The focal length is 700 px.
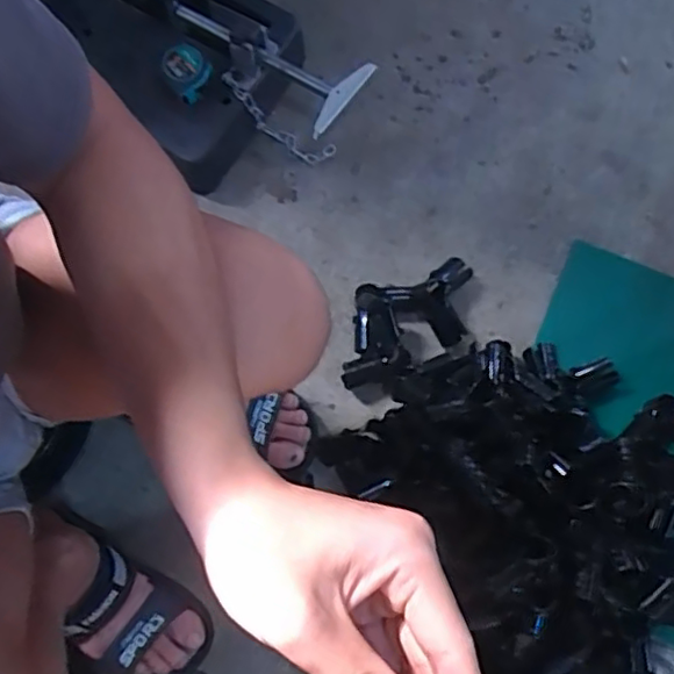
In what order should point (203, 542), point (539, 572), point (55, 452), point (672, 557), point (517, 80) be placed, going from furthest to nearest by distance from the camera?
point (517, 80), point (55, 452), point (672, 557), point (539, 572), point (203, 542)

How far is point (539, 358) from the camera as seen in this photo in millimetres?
793

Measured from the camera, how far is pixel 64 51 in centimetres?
35.3

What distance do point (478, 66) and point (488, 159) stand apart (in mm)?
136

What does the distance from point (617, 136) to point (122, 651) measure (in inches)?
33.75

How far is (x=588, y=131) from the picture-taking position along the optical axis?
3.044 feet

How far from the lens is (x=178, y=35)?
886mm

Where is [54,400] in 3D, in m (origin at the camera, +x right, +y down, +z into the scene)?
(-0.229, 0.051, 0.569)

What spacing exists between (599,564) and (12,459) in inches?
22.57

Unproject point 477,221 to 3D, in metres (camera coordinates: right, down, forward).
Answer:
(0.178, -0.147, 0.894)

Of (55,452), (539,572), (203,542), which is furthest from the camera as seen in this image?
(55,452)

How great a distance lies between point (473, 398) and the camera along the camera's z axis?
0.71m

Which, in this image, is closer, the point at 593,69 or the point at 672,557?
the point at 672,557

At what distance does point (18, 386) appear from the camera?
1.858ft

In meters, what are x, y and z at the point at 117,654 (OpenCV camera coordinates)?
(-0.229, 0.332, 0.734)

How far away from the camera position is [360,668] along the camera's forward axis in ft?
0.85

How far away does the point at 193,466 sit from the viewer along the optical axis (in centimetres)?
29.8

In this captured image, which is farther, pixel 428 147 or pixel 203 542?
pixel 428 147

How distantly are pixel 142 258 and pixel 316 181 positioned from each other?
57.0 centimetres

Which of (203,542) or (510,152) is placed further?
(510,152)

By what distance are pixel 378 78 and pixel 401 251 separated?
9.69 inches

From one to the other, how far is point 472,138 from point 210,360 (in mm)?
689

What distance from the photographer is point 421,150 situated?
0.92 meters
